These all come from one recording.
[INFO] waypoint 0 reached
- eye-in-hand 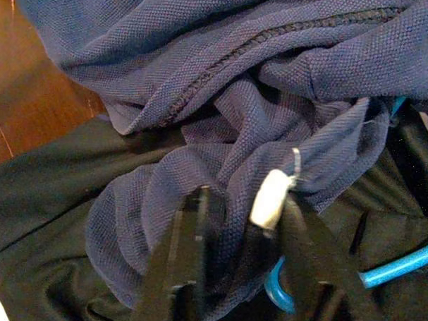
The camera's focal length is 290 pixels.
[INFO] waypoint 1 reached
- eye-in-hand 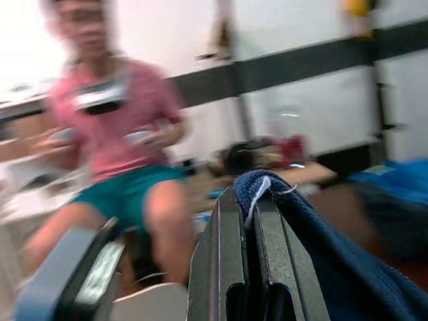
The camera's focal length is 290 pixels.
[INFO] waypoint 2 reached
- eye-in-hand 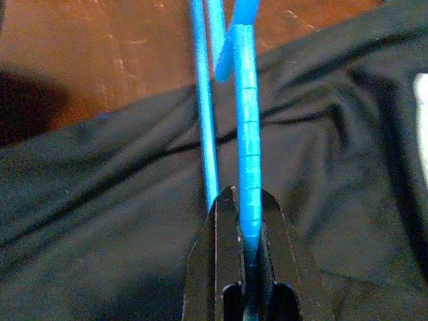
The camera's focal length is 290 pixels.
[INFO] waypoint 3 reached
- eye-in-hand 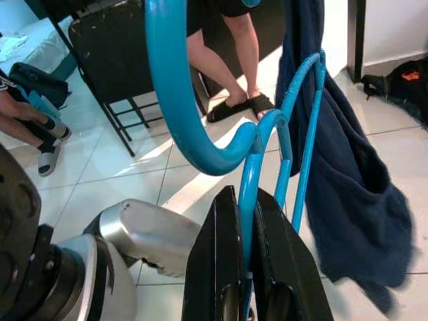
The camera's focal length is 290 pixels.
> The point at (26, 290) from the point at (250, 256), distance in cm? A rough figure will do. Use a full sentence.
The distance separating the point at (26, 290) and the point at (250, 256) is roughly 20 centimeters.
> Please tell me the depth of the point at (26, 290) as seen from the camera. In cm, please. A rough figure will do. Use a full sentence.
From the viewpoint of this photo, the point at (26, 290) is 20 centimeters away.
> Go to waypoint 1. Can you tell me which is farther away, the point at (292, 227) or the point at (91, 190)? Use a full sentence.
When the point at (292, 227) and the point at (91, 190) are compared by camera distance, the farther is the point at (91, 190).
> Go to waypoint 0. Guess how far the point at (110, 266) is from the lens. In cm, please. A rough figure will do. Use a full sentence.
The point at (110, 266) has a depth from the camera of 11 centimeters.
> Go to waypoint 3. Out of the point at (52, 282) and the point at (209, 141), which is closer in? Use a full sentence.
When the point at (52, 282) and the point at (209, 141) are compared by distance to the camera, the closer is the point at (209, 141).
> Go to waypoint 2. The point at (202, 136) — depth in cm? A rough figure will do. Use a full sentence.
By my estimate, the point at (202, 136) is 17 centimeters from the camera.
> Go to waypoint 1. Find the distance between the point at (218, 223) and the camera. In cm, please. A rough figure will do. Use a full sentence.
Measured from the camera, the point at (218, 223) is 8 centimeters away.
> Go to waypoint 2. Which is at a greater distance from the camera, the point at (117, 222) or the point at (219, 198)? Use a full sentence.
Of the point at (117, 222) and the point at (219, 198), the one sitting further away is the point at (117, 222).
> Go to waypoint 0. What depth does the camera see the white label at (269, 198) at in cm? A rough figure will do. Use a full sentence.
The picture puts the white label at (269, 198) at a depth of 9 centimeters.
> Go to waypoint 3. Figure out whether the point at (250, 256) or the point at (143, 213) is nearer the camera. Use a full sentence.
Weighing the point at (143, 213) against the point at (250, 256) for camera distance, the nearer is the point at (250, 256).
